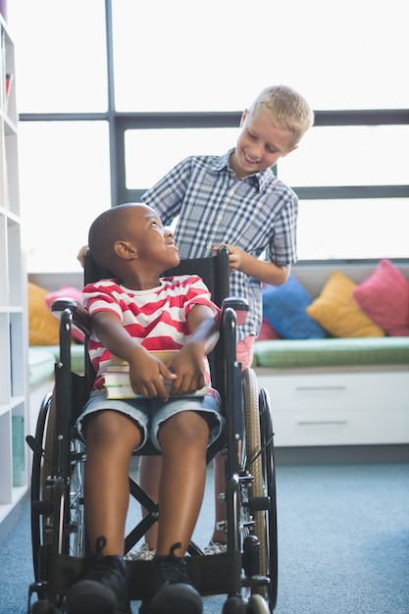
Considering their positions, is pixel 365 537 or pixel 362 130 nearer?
pixel 365 537

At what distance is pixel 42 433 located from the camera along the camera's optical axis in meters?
1.69

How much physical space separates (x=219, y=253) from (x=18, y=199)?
49.3 inches

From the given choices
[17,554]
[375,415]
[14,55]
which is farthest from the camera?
[375,415]

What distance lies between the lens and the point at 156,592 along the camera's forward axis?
3.98ft

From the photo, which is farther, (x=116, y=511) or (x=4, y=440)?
(x=4, y=440)

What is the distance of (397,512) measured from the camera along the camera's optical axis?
2.77 m

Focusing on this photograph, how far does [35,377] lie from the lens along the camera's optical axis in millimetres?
3082

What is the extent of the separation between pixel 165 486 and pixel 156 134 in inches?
138

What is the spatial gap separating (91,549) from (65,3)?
3.93m

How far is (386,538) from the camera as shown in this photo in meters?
2.44

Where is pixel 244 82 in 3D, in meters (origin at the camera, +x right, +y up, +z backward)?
(0.23, 1.31, -4.55)

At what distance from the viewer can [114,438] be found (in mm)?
1387

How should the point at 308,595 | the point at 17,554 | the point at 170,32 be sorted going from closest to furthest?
the point at 308,595 < the point at 17,554 < the point at 170,32

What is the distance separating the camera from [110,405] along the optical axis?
1.44 meters

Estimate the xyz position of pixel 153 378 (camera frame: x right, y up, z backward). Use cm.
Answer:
(-9, -13, -141)

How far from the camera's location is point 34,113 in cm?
450

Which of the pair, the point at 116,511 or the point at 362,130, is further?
the point at 362,130

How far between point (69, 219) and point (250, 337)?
8.70 feet

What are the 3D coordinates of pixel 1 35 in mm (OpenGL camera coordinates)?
(-696, 930, -2674)

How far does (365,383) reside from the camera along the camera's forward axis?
3691mm

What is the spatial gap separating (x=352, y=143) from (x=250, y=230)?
2764mm

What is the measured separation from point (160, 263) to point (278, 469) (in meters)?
2.15
